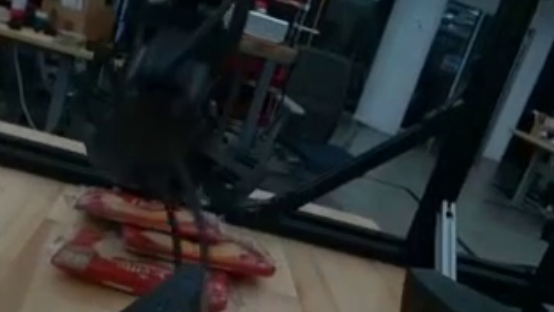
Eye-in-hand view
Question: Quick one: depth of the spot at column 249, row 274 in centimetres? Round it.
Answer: In this image, the depth of the spot at column 249, row 274 is roughly 60 centimeters.

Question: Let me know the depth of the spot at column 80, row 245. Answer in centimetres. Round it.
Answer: The spot at column 80, row 245 is at a depth of 53 centimeters.

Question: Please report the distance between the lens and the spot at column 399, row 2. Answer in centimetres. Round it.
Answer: The spot at column 399, row 2 lies at roughly 560 centimeters from the camera.

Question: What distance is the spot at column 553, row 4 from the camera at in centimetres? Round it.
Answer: The picture puts the spot at column 553, row 4 at a depth of 545 centimeters.

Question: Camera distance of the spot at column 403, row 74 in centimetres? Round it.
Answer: Relative to the camera, the spot at column 403, row 74 sits at a depth of 565 centimeters.

